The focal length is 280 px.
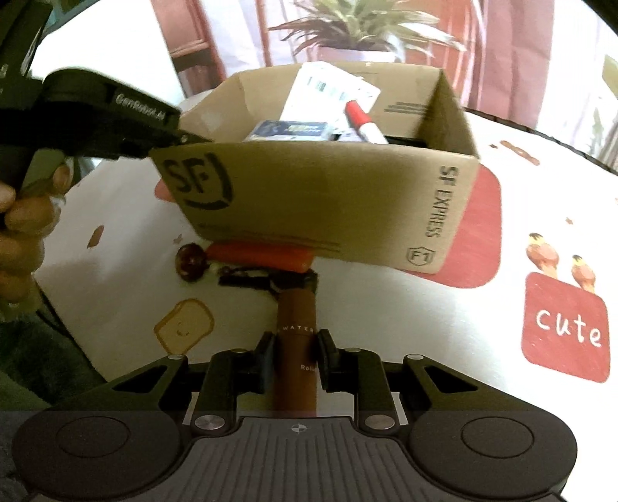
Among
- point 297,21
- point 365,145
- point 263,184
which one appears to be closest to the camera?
point 365,145

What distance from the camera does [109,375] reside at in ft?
0.608

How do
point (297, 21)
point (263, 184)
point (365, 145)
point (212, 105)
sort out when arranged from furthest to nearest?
1. point (297, 21)
2. point (212, 105)
3. point (263, 184)
4. point (365, 145)

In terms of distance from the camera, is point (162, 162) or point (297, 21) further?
point (297, 21)

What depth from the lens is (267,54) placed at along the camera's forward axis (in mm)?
475

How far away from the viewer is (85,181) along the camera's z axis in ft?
1.345

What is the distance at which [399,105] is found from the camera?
0.226m

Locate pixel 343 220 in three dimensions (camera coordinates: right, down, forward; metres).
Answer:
(0.030, -0.030, 0.174)

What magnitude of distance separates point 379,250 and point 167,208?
0.763 feet

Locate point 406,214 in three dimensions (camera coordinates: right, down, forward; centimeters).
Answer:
(6.2, -3.1, 15.3)

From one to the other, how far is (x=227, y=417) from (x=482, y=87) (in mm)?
521

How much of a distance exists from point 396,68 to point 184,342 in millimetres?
286

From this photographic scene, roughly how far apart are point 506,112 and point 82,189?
72.7 cm

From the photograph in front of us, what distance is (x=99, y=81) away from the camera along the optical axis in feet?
0.283

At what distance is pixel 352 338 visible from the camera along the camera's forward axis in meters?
0.175

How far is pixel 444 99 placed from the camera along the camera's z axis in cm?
17.5

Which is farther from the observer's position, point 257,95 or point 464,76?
point 464,76

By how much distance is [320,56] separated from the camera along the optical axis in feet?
1.418

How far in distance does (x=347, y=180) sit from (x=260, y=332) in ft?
0.365

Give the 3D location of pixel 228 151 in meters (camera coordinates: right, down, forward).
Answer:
(-0.038, -0.068, 0.154)

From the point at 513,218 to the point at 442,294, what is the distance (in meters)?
0.120

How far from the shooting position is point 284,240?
0.210m

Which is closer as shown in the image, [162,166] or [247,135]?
[162,166]
